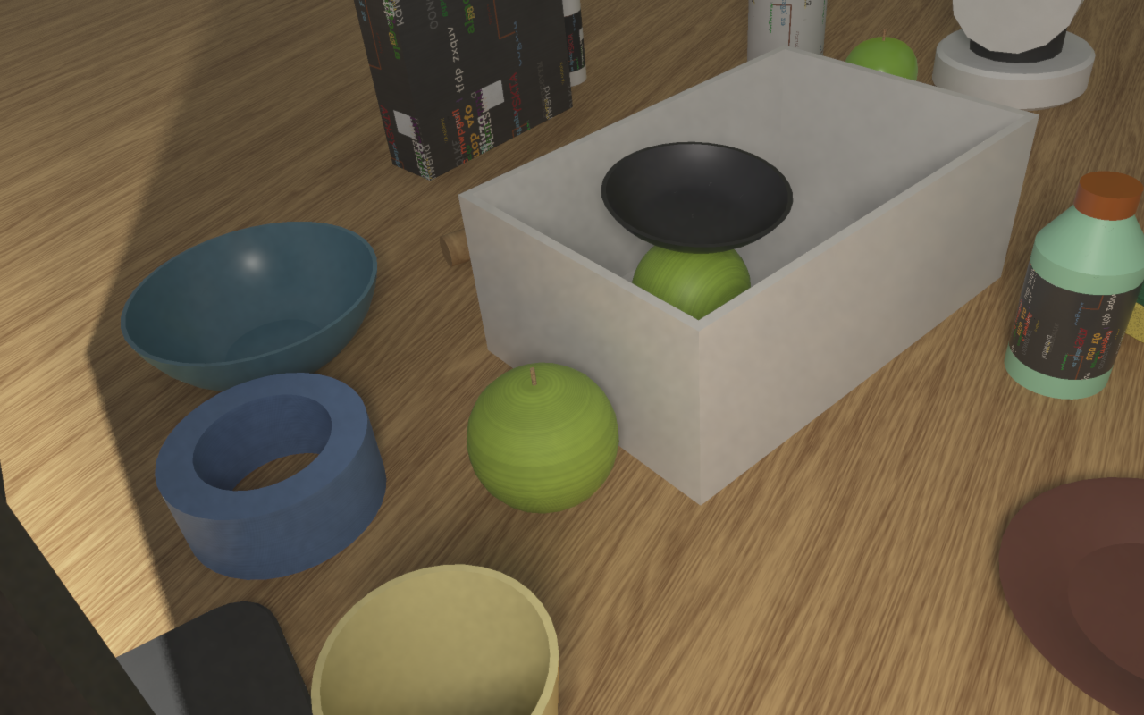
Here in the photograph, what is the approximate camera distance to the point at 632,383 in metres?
0.498

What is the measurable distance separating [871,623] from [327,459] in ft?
0.941

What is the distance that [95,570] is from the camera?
19.93 inches

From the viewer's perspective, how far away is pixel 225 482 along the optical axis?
538 millimetres

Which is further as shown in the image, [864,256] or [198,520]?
[864,256]

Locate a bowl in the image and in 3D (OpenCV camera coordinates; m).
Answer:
(696, 197), at (0.080, -0.103, 0.590)

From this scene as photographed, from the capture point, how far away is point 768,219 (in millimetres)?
557

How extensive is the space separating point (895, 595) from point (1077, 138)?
0.530 metres

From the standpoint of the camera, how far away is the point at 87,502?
1.800 ft

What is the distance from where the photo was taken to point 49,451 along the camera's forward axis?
58.9 cm

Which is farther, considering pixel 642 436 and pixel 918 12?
pixel 918 12

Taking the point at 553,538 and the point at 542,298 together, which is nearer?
the point at 553,538

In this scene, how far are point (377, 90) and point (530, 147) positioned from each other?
149mm

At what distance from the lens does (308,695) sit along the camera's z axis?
0.423m

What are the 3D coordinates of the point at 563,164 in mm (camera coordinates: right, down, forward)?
(-5, -124, 591)

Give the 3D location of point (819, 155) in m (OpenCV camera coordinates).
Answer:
(0.191, -0.156, 0.707)

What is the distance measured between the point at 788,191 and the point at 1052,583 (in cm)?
26.0

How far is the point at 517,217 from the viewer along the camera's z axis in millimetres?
585
